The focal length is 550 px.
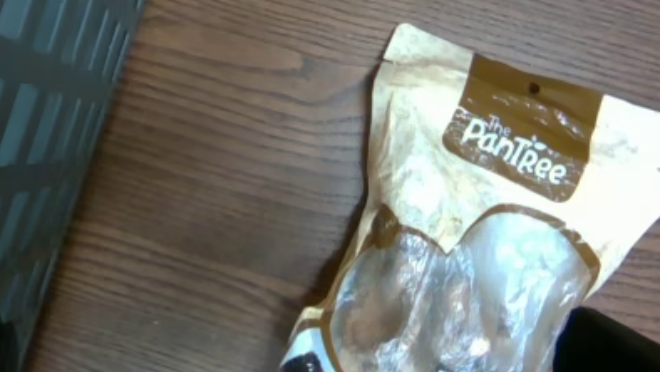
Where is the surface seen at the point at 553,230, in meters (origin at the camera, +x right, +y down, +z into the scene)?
(0.112, 0.022, 0.291)

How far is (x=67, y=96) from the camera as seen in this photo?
0.717 ft

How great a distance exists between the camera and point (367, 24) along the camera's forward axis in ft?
1.00

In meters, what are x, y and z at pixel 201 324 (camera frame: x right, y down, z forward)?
(-0.073, 0.078, 0.305)

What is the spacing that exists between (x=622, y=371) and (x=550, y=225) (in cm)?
21.8

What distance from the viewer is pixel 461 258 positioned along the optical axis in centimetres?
28.1

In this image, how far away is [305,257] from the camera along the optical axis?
1.010ft

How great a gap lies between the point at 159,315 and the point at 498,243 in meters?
0.19

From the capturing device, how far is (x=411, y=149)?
0.28m

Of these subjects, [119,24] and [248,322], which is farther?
[248,322]

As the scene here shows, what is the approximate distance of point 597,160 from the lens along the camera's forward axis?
0.966ft

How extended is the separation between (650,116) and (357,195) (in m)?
0.16

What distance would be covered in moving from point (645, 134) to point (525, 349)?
131 millimetres

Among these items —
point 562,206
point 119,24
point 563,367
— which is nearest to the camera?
point 563,367

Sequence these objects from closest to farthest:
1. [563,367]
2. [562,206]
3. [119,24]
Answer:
[563,367], [119,24], [562,206]

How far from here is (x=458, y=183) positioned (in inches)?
11.15

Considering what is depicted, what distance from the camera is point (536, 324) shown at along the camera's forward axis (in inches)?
11.45

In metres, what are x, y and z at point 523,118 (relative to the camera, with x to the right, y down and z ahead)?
(0.099, -0.035, 0.291)

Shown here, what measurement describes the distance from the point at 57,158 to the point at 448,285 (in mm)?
195

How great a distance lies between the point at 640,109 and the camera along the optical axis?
31.1 cm

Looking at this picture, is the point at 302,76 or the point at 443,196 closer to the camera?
the point at 443,196

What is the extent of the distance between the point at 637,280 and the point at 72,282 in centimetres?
31.4
